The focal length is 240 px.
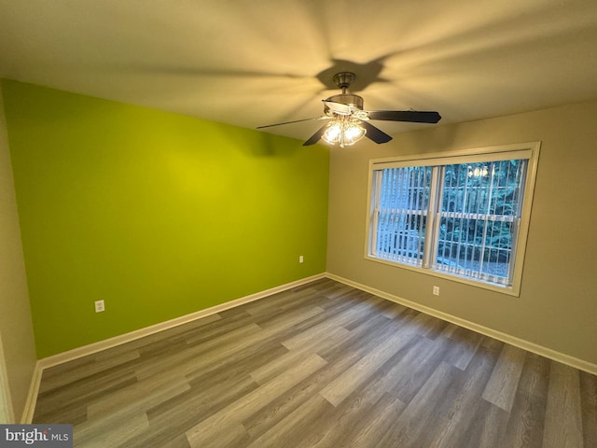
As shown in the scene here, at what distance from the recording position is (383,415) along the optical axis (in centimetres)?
162

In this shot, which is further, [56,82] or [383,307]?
[383,307]

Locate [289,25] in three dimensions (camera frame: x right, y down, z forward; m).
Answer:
(-0.05, -1.02, 1.21)

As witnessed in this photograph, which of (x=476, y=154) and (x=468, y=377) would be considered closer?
(x=468, y=377)

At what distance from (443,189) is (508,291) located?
130cm

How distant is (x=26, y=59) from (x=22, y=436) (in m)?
2.21

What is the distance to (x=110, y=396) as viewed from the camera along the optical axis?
1.73 m

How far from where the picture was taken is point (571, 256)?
7.04 ft

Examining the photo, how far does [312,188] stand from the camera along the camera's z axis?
12.7 feet

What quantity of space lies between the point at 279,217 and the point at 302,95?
5.95 feet

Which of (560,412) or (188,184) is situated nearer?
(560,412)

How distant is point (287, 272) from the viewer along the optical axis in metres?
3.75

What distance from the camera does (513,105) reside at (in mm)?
2146

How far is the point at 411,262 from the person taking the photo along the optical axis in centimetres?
327

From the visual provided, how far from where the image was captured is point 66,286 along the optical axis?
2045 millimetres

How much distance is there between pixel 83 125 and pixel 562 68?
142 inches

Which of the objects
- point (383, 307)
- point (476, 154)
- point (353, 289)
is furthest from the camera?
point (353, 289)

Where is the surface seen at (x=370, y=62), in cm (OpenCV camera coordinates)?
(47, -104, 152)

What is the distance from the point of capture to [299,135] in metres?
3.42

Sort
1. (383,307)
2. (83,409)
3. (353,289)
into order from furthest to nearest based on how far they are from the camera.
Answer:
(353,289) → (383,307) → (83,409)

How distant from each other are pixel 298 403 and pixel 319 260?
2.62 meters

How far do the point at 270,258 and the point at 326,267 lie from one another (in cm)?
128

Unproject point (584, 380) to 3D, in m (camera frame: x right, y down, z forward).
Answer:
(2.40, 1.31, 1.98)
